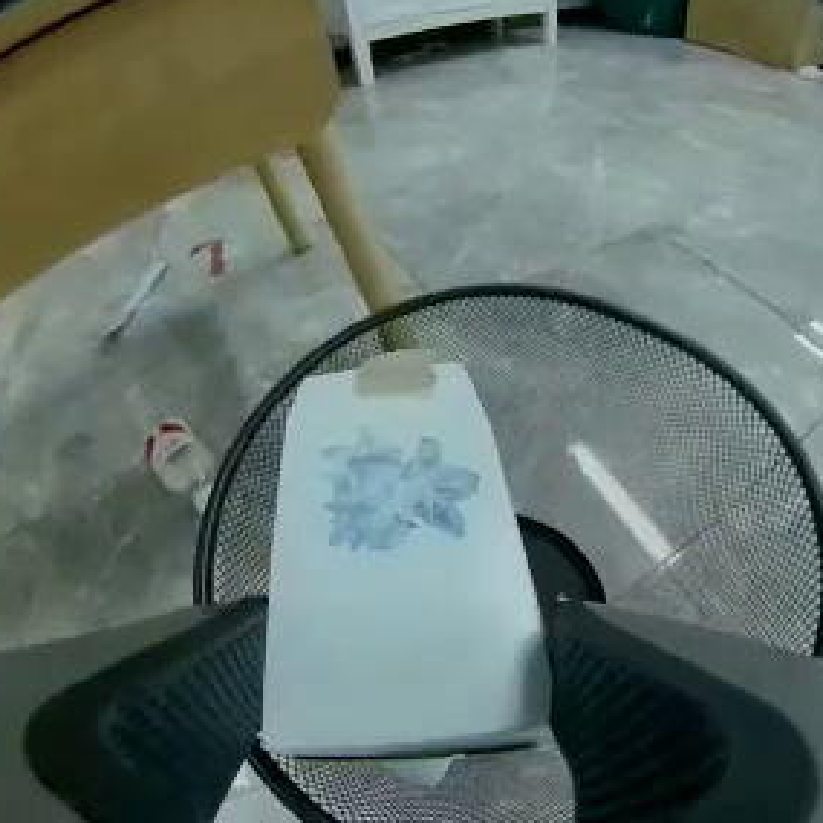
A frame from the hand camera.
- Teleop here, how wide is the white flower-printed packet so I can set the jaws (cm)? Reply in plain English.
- About 6.1 centimeters.
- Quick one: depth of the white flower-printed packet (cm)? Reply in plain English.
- Approximately 10.2 centimeters.
